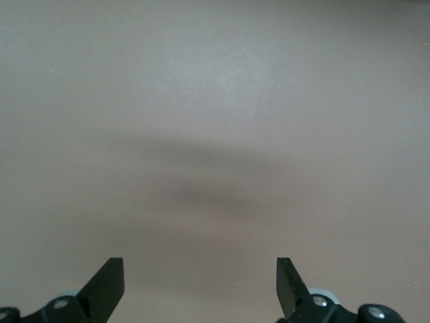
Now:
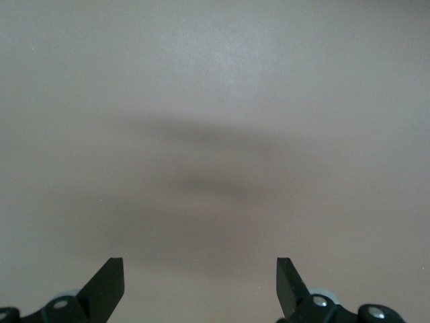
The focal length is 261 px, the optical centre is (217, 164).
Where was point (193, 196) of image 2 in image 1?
[195, 210]
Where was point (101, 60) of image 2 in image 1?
[113, 82]
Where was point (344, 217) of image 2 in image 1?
[339, 232]
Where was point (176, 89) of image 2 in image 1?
[181, 109]
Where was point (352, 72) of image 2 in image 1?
[343, 96]
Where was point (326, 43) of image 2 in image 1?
[319, 70]
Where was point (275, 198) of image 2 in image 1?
[273, 213]
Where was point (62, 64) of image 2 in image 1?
[76, 85]
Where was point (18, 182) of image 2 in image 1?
[27, 194]
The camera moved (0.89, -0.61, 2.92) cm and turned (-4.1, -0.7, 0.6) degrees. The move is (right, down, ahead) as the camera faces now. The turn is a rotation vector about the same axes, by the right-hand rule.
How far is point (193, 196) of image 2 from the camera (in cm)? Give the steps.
In image 1: (195, 210)
Lens distortion: small
Without the rotation = (195, 210) rotated by (4.1, 0.7, -0.6) degrees = (199, 191)
Disparity in x = 199 - 193 = 6 px, too small to triangulate
Estimated depth ~ 49.7 cm
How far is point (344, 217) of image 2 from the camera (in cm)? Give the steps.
In image 1: (339, 232)
Lens distortion: small
Without the rotation = (339, 232) rotated by (4.1, 0.7, -0.6) degrees = (342, 211)
Disparity in y = 211 - 217 = -6 px, too small to triangulate
Estimated depth ~ 50.4 cm
